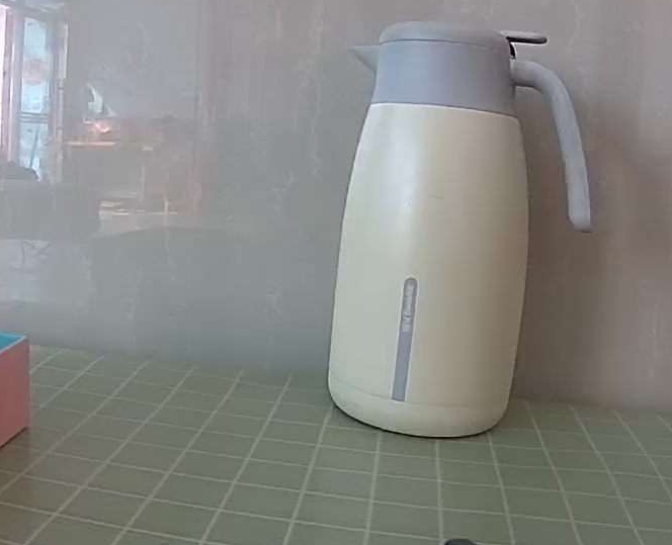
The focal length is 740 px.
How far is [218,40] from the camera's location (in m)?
0.607

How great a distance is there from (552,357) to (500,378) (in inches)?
4.87

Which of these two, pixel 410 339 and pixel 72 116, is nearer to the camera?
pixel 410 339

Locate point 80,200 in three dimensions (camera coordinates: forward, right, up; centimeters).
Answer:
(63.8, -22.2, 6.7)

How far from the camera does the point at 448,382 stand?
1.570 feet

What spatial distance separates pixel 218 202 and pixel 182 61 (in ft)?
0.410

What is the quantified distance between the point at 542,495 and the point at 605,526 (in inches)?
1.75

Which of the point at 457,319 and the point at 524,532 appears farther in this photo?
the point at 457,319

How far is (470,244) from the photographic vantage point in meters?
0.471

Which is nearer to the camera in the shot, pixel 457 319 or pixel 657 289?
pixel 457 319

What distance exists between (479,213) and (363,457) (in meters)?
0.167

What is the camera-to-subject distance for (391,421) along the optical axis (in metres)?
0.484

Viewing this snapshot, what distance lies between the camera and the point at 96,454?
409mm

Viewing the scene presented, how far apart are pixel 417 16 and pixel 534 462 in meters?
0.351

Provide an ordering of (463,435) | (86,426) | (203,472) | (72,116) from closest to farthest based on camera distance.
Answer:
1. (203,472)
2. (86,426)
3. (463,435)
4. (72,116)

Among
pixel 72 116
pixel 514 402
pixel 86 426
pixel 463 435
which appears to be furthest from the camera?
pixel 72 116

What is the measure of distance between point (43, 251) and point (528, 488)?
46.4 cm

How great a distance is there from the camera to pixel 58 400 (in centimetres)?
48.8

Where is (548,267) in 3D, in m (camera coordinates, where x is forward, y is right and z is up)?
(0.595, 0.171, 0.007)

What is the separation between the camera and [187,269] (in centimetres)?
63.3

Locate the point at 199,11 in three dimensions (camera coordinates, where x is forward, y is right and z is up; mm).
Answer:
(605, -107, 222)

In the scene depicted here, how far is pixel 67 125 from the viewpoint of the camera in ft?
2.072

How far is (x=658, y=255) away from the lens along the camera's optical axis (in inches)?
22.92
